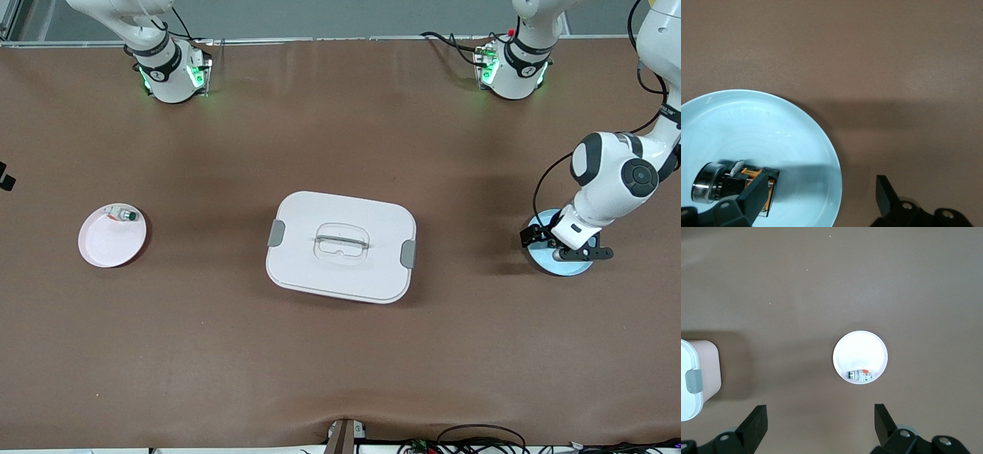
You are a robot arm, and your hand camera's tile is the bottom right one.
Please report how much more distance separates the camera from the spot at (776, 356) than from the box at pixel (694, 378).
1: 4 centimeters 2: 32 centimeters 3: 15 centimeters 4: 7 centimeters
3
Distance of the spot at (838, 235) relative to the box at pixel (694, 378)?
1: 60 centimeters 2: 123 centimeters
1
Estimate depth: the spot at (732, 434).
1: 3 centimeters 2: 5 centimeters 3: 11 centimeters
3
